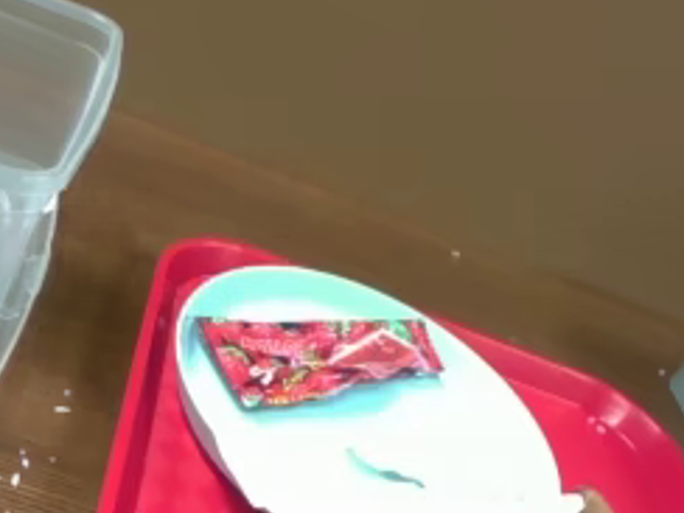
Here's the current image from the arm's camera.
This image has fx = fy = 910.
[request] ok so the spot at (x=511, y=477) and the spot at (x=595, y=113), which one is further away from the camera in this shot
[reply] The spot at (x=595, y=113)
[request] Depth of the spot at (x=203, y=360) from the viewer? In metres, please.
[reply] About 0.39 m
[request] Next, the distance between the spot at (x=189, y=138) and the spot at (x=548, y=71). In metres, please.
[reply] About 0.24 m
